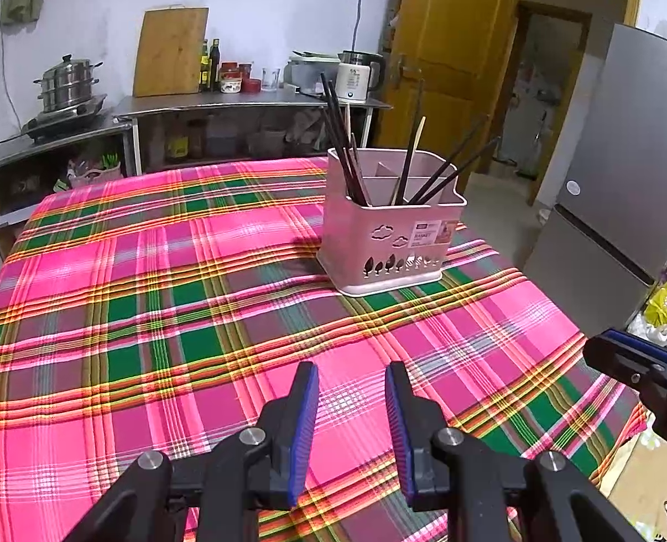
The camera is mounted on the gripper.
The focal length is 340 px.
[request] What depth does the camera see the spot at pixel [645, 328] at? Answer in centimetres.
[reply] The spot at pixel [645, 328] is at a depth of 84.8 cm.
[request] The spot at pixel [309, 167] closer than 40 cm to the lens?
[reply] no
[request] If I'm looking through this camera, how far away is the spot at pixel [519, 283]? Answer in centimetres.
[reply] In camera coordinates, the spot at pixel [519, 283] has a depth of 44.2 cm.
